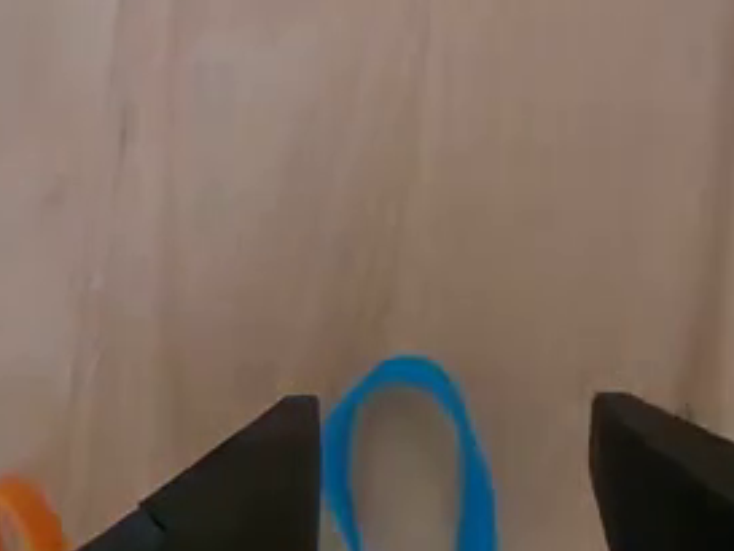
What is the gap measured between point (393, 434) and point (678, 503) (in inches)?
2.35

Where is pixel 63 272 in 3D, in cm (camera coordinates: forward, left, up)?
(13.1, 4.6, 0.0)

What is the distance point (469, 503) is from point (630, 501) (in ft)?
0.156

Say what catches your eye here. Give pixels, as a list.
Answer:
- orange band (6,533)
- blue band (404,512)

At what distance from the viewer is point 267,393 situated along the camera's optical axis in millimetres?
133

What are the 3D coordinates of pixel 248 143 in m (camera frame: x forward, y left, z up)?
(0.132, 0.018, 0.020)

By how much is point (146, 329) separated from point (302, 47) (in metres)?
0.049

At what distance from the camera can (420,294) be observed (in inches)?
5.27

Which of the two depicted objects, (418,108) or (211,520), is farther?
(418,108)

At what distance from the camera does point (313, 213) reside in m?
0.133

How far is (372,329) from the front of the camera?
134 millimetres

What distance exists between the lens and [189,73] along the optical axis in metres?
0.131

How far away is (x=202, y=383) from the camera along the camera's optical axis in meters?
0.133

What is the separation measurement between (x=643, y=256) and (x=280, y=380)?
0.194ft

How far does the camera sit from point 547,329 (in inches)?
5.31

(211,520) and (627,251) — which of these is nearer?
(211,520)

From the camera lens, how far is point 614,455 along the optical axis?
3.72 inches
